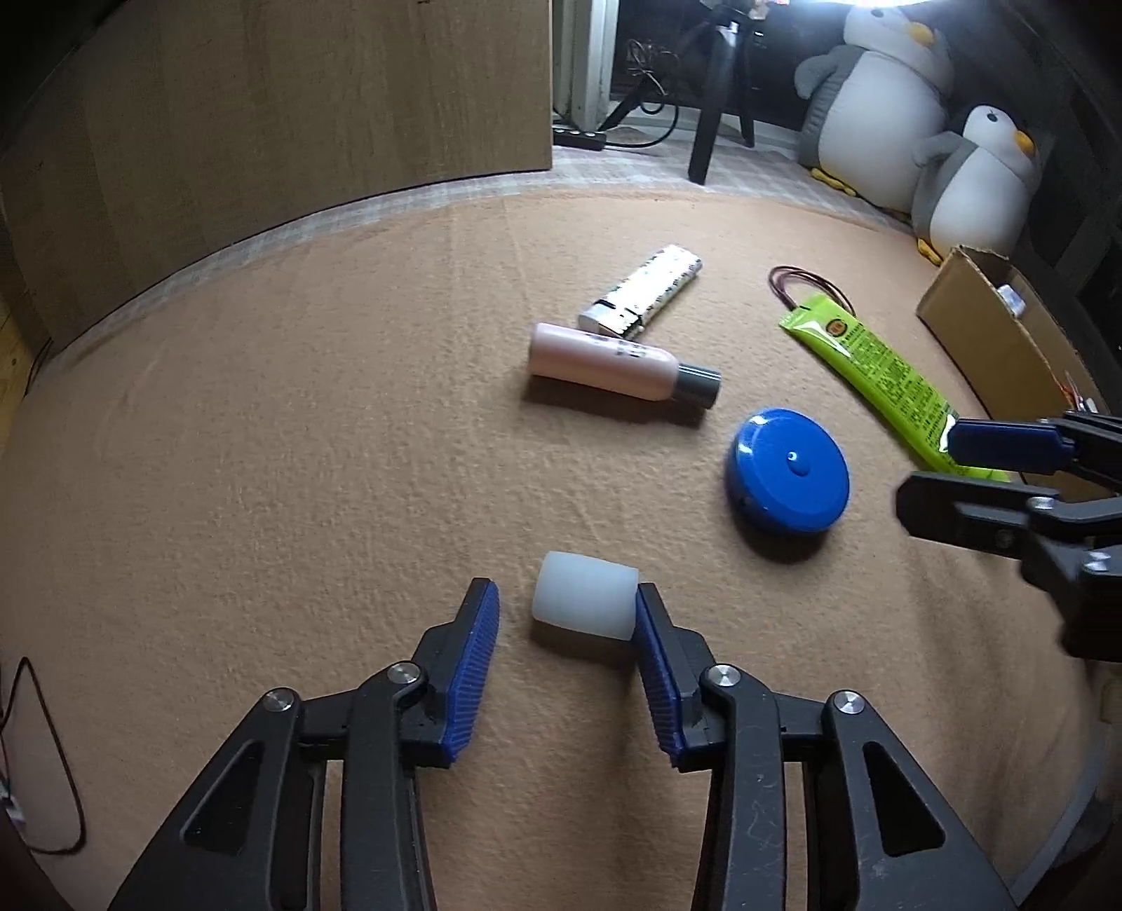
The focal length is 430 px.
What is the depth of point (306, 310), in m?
0.19
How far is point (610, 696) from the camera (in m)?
0.12
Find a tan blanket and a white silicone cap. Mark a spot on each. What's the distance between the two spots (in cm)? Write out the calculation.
Tan blanket: pixel (280, 455), depth ≈ 14.7 cm
White silicone cap: pixel (585, 605), depth ≈ 11.5 cm
Gap in the image plane ≈ 12.8 cm
Depth gap = 14.7 − 11.5 = 3.2 cm
Straight-line distance = √(gap in the image plane² + depth gap²) = √(12.8² + 3.2²) = 13.2 cm
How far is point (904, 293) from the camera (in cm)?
22.5
